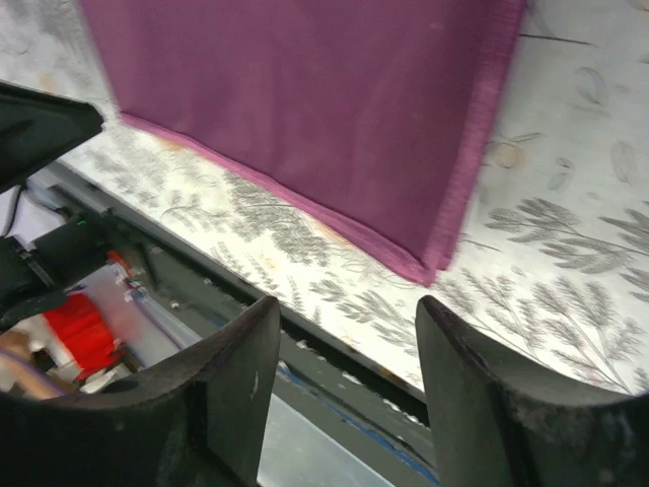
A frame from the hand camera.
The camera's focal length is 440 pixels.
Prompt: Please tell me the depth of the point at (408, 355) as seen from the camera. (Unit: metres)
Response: It's 0.253 metres away.

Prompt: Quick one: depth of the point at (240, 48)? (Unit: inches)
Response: Approximately 7.9 inches.

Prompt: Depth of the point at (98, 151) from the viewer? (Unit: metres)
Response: Maybe 0.398 metres.

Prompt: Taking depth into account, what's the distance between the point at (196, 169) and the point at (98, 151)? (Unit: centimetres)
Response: Just about 15.4 centimetres.

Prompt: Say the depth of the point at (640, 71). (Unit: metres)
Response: It's about 0.109 metres away.

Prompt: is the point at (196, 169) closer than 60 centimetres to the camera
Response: Yes

